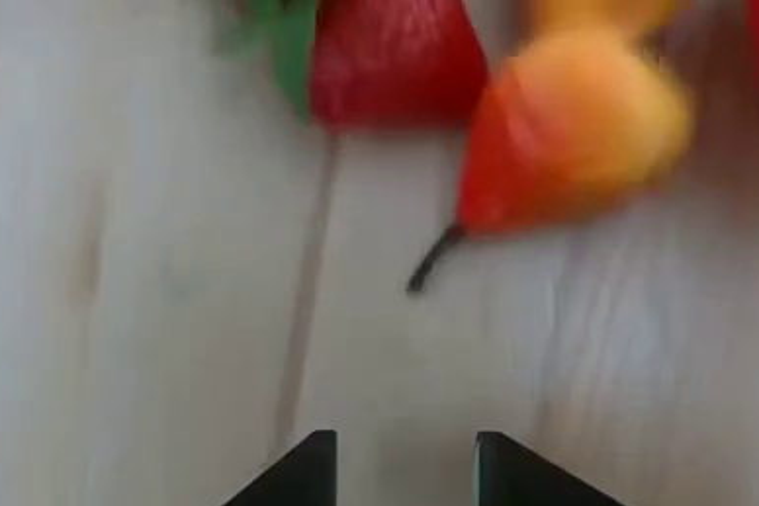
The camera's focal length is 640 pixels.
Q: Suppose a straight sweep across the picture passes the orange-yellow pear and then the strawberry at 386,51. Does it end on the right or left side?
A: left
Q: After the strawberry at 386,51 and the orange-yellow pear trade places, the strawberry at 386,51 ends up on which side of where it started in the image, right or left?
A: right
